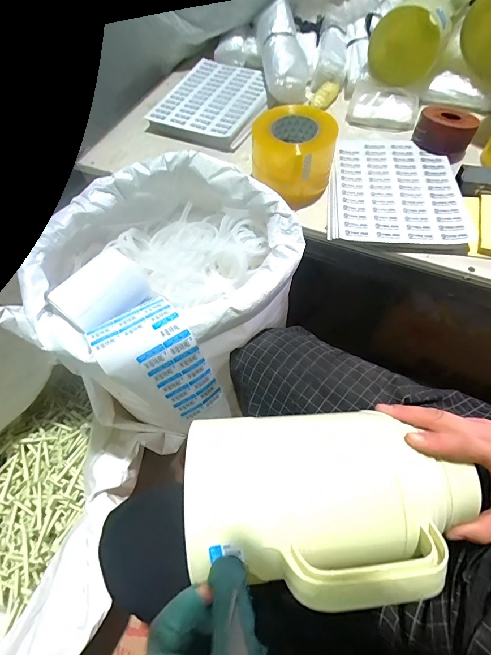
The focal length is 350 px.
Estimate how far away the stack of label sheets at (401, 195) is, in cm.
59.5
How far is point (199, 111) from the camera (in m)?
0.761
